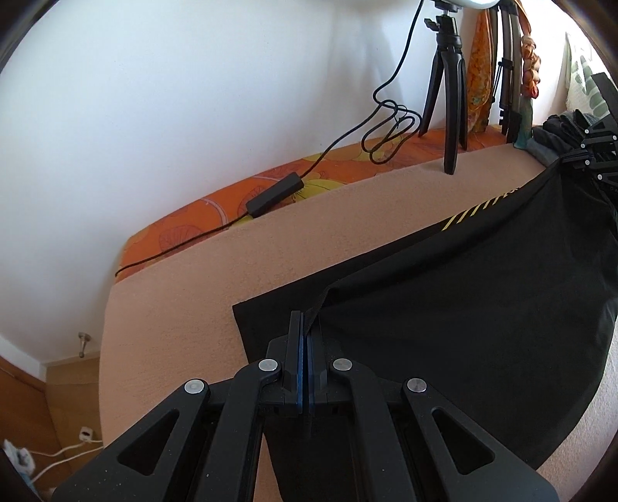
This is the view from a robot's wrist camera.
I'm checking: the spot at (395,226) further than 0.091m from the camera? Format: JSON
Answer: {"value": true}
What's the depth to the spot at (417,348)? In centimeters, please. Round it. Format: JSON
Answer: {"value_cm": 14}
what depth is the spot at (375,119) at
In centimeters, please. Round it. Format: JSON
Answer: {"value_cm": 30}
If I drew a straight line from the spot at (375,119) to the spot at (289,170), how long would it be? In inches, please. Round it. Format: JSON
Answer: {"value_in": 6}
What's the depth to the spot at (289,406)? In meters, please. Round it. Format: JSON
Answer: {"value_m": 0.06}
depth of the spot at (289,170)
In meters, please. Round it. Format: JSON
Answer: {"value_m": 0.31}
